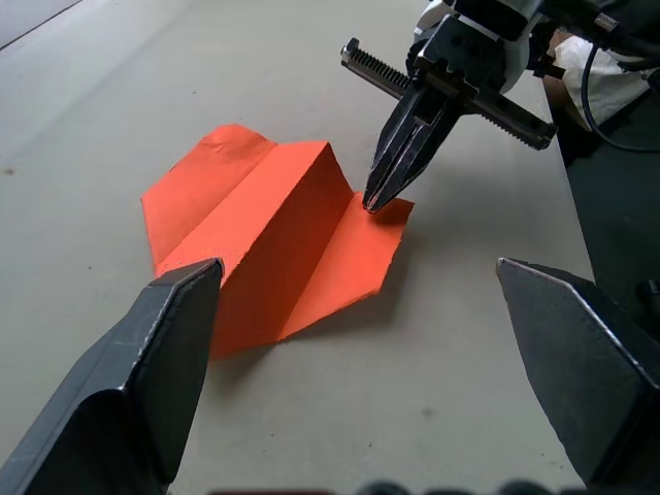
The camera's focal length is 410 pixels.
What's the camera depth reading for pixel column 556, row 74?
The depth is 0.258 m.

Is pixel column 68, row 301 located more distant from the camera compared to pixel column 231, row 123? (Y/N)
N.

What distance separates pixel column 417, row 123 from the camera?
About 0.212 m from the camera.

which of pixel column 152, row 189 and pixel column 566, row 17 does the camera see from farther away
Pixel column 152, row 189 sits farther back.

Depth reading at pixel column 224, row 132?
That's 0.240 m.

